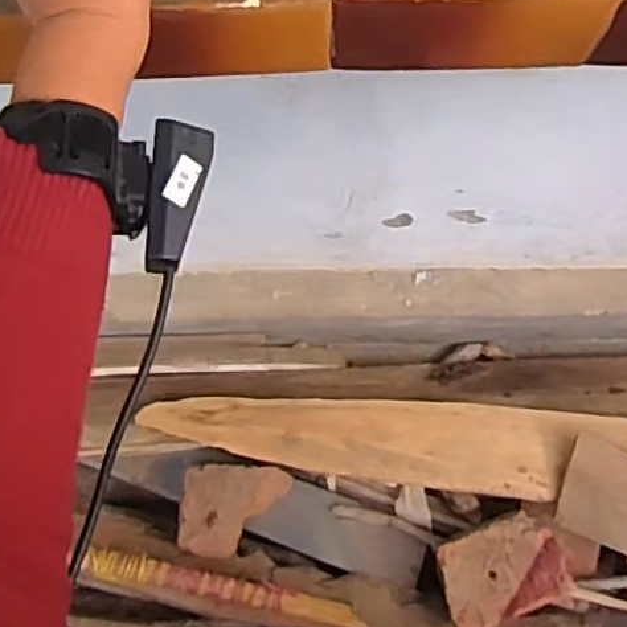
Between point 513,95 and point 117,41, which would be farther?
point 513,95

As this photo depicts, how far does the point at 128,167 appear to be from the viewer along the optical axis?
0.39 metres

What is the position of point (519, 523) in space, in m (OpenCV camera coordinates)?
(0.262, 0.267, 1.090)

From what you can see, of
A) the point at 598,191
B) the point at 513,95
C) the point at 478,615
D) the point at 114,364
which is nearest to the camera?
the point at 513,95

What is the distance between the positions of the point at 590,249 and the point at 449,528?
1.376ft

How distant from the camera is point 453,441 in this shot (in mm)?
1160

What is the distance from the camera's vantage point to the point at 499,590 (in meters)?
1.09

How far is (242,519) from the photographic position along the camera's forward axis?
115.6 centimetres

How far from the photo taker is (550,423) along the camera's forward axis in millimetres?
1157

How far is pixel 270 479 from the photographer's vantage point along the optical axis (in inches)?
46.28

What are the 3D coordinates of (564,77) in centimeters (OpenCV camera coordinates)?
(20.1, -18.9, 66.1)

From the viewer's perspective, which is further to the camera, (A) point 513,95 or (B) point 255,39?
(A) point 513,95

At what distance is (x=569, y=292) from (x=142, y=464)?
0.65 metres

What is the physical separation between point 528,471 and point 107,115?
90.8cm

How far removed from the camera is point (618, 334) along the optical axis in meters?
1.28

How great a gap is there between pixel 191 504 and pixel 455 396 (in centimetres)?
40.4

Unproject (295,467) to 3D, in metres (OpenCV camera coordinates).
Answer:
(-0.025, 0.212, 1.172)

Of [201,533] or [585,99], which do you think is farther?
[201,533]

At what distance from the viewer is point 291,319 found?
1.14 metres

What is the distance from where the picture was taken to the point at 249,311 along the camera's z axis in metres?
1.13

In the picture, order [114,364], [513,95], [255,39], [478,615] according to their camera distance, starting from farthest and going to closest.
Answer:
[114,364] > [478,615] > [513,95] > [255,39]

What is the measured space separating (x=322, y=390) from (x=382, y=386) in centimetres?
8.8

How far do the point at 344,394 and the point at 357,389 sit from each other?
0.02 m
